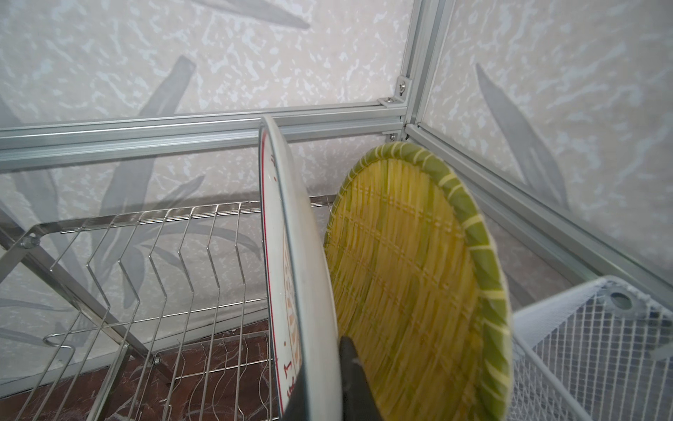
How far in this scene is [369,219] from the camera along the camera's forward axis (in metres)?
0.18

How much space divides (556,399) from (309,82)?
32.6cm

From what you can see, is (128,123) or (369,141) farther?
(369,141)

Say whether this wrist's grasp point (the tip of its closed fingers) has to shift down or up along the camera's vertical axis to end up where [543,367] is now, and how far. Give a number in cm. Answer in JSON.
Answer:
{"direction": "down", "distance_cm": 1.9}

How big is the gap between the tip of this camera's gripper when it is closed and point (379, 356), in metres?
0.08

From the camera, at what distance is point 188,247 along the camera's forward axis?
390 mm

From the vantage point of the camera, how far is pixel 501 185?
23.1 cm

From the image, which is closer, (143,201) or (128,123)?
(128,123)

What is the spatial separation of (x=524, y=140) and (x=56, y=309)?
667mm

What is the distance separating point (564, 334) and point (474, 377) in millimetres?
208

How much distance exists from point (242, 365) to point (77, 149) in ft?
1.27

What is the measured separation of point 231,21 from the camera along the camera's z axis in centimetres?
24.2

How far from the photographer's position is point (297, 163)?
360 mm

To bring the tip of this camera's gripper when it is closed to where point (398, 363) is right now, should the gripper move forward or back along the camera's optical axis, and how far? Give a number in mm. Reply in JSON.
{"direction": "forward", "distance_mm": 45}

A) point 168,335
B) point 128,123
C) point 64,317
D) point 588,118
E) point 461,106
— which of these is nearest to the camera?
point 588,118

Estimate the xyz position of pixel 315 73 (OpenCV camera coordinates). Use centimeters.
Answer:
(-1.5, -16.1, 29.3)

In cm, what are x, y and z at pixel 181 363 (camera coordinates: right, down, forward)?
(-26.9, 26.0, 43.5)

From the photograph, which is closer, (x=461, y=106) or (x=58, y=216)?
(x=461, y=106)

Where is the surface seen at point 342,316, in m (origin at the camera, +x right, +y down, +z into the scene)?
(0.013, 0.084, 0.205)

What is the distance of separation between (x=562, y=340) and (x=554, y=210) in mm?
114

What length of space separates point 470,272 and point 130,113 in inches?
13.54

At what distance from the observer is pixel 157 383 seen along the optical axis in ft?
1.35

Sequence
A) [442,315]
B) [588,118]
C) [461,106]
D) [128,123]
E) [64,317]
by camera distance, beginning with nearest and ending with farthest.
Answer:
[442,315], [588,118], [128,123], [461,106], [64,317]

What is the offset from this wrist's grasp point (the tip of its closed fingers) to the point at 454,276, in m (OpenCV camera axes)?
(0.056, -0.024, 0.009)

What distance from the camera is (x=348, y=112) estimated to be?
0.991 feet

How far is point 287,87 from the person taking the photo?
29.3 cm

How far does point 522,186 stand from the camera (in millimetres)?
225
